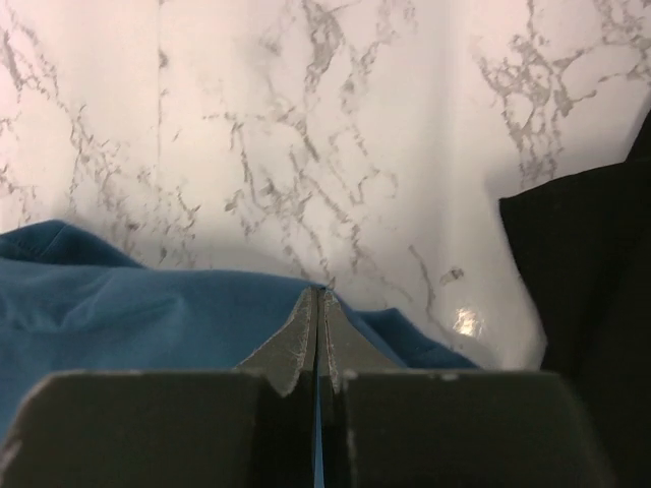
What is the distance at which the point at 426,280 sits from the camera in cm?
15.3

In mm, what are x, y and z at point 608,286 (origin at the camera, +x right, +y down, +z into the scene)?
(88, 13, 122)

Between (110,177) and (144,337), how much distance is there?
0.07 metres

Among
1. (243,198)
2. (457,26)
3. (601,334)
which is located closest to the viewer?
(601,334)

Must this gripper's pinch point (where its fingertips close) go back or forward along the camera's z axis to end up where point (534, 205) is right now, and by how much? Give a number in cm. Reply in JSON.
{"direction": "back", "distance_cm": 2.2}

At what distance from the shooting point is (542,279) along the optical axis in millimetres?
130

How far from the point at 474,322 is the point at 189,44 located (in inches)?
6.37

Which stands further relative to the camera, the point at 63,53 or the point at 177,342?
the point at 63,53

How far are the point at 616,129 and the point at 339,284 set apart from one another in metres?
0.11

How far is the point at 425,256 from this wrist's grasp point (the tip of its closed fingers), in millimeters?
44

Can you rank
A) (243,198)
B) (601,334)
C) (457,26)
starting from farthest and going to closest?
(243,198)
(457,26)
(601,334)

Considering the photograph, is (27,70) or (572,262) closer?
(572,262)

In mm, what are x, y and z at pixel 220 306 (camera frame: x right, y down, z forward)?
(-40, 24, 155)

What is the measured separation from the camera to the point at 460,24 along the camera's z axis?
0.14 metres

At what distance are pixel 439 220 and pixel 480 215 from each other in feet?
0.05

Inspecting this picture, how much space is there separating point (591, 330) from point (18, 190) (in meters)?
0.25

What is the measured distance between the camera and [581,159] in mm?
138

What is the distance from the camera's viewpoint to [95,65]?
6.95 inches

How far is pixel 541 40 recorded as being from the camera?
0.14 m

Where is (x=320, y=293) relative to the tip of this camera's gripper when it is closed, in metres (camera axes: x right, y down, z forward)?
(0.001, -0.003, -0.005)

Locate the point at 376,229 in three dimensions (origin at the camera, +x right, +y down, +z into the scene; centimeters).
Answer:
(2.1, -0.6, 15.6)

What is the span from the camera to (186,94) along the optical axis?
168mm

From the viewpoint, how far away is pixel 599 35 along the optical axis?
0.439 feet

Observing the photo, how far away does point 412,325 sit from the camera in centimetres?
15.2

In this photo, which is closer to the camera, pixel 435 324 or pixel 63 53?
pixel 435 324

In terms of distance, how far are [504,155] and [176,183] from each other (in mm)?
133

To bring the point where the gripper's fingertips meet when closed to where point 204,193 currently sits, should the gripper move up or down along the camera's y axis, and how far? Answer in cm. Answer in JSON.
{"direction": "up", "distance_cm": 4.3}
